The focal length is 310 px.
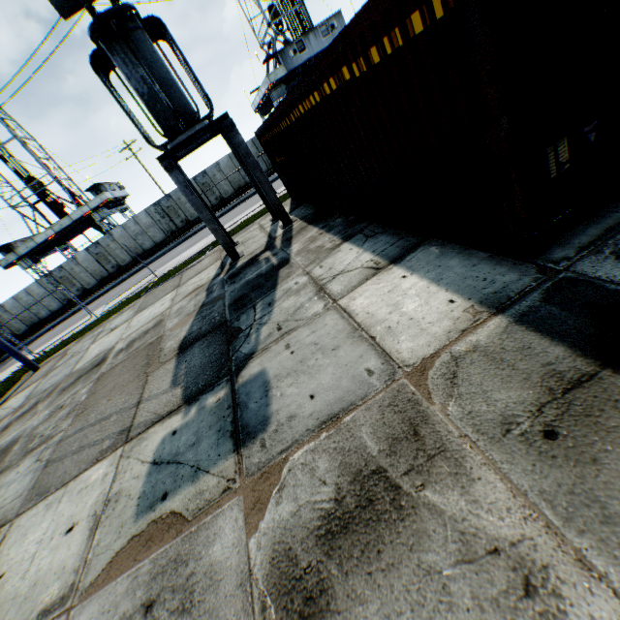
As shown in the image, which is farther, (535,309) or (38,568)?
(38,568)

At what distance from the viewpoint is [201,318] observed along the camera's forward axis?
768 cm

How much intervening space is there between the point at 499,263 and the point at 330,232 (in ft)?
15.2

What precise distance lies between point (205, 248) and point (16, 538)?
13.0m

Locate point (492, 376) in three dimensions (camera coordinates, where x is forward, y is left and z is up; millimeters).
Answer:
(2635, -1552, -564)

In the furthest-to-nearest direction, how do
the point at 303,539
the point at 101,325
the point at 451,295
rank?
the point at 101,325
the point at 451,295
the point at 303,539

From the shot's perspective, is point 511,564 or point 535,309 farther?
point 535,309

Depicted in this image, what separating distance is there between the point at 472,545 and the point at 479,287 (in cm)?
256

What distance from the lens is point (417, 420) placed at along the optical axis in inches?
105

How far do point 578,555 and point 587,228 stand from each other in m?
3.25

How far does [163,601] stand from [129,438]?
2916mm

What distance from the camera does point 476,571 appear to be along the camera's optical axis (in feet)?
5.84

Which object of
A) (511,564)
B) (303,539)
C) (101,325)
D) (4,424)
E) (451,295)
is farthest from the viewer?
(101,325)

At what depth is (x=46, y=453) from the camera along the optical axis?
6.14 m

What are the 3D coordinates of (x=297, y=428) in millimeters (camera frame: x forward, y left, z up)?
(3299, 129, -1263)

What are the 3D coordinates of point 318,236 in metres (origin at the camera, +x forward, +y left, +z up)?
(7.94, -0.21, 1.87)

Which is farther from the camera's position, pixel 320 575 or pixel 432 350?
pixel 432 350

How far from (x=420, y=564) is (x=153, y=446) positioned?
3.88m

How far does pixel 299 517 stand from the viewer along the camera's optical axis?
2545 mm

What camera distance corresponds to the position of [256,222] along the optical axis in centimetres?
1416

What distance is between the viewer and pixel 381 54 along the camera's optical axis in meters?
3.72

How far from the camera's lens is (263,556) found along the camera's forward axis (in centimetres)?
246

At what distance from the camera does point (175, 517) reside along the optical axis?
321 centimetres
